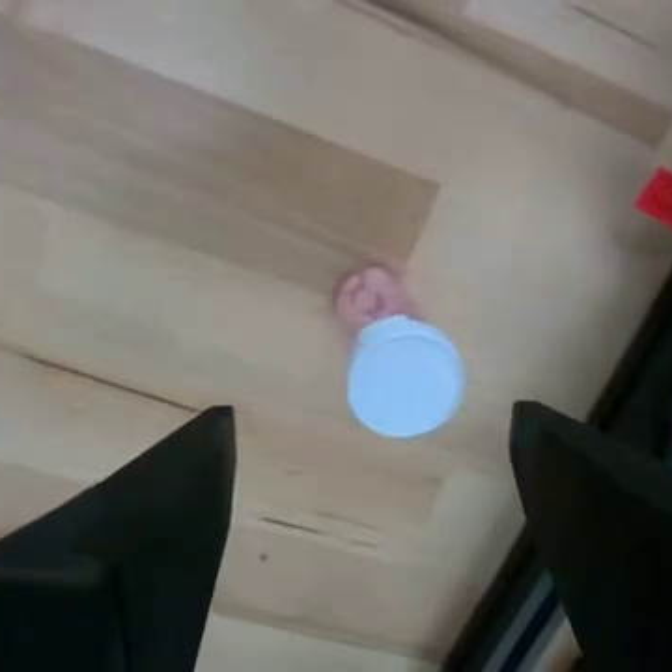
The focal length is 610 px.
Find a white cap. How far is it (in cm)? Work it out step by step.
Pixel: (404, 366)
Edges: (396, 437), (416, 321)
Size in the image = √((416 − 396)² + (437 − 321)²) = 118 px
Physical size ≈ 2.7 cm
Depth = focal length × physical size ÷ size in the image = 610 × 2.7 ÷ 118 = 14.0 cm
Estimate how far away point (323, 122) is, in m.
0.176
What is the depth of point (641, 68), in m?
0.169
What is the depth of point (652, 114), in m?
0.174
